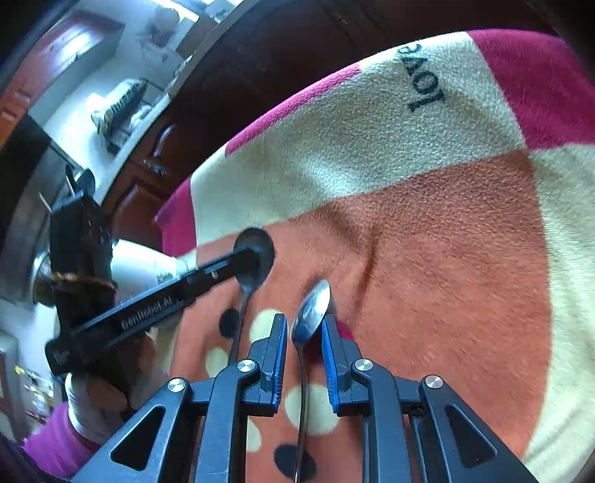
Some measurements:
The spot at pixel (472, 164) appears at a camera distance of 8.4 centimetres.
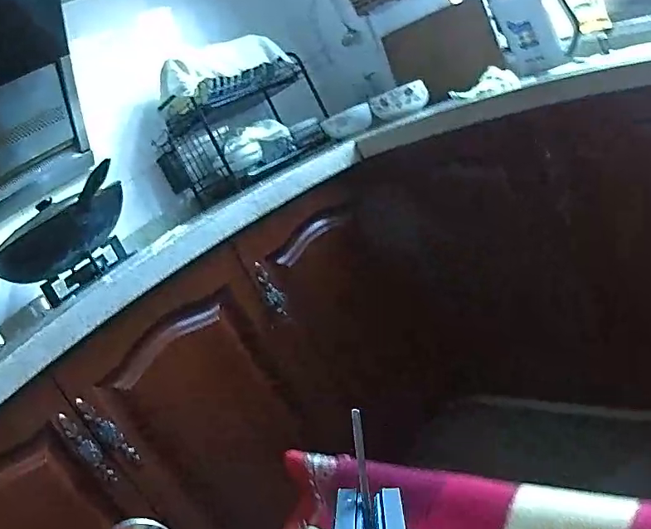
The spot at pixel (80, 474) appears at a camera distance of 69.7 centimetres.
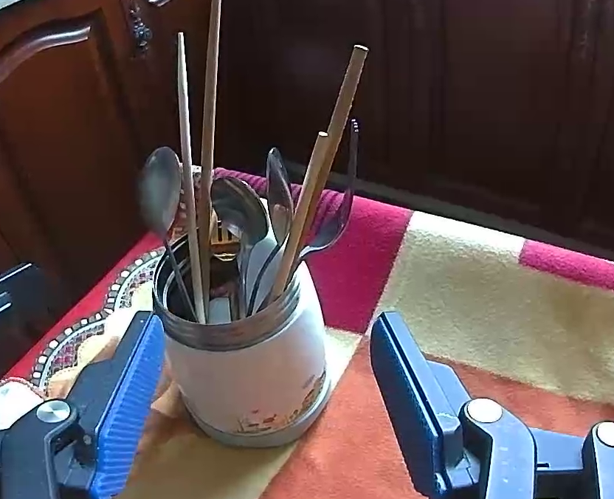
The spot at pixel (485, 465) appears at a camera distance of 7.2 centimetres.
